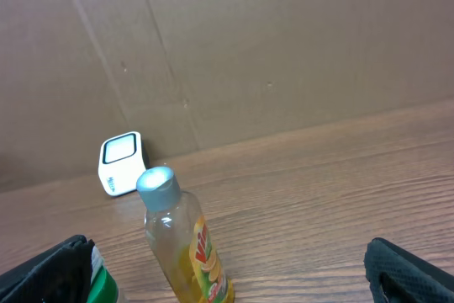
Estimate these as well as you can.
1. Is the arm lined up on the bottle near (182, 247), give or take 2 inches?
no
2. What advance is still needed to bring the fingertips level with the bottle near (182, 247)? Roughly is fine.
4 inches ahead.
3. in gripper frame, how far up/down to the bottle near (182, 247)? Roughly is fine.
Move 4 inches down.
